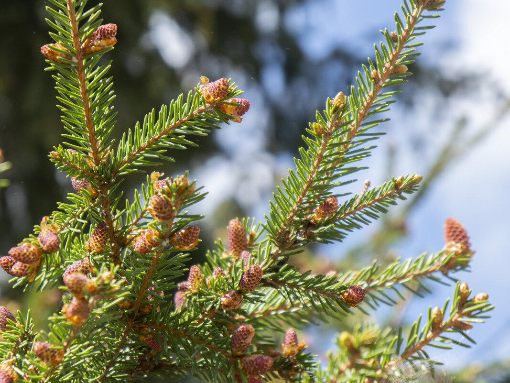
the young cone located at (x=237, y=237) depth from viewpoint (cm): 30
line length the young cone located at (x=237, y=237) to the spot at pixel (x=29, y=268) (cm): 10
the spot at pixel (x=29, y=268) range from camera (cm): 25
the spot at pixel (x=202, y=108) range from camera (cm): 27
